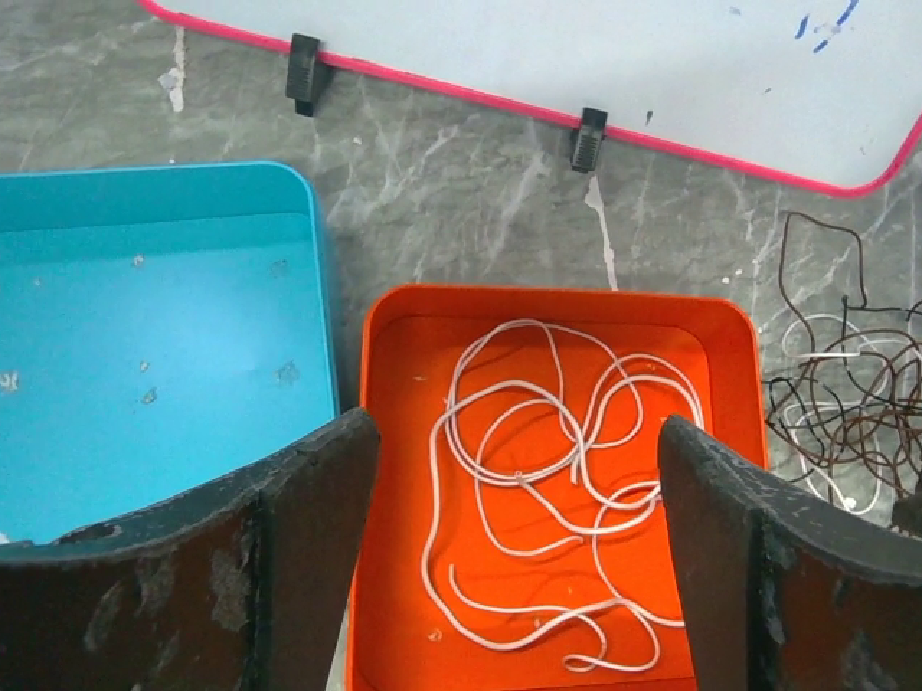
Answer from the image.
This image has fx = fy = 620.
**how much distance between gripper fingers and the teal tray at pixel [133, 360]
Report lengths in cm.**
24.1 centimeters

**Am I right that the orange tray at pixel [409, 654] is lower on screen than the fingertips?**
Yes

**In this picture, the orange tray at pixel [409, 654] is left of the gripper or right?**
Left

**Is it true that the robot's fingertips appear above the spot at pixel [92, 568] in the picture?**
Yes

